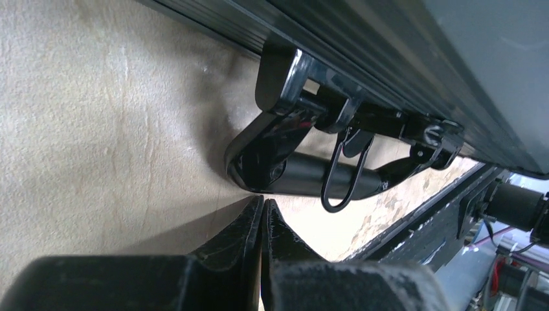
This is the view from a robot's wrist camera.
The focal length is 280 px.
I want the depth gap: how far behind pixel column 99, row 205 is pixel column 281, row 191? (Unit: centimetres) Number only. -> 3.4
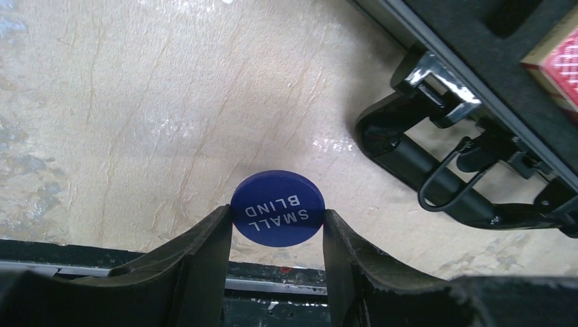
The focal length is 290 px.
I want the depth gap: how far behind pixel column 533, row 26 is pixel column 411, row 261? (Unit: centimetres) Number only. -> 12.5
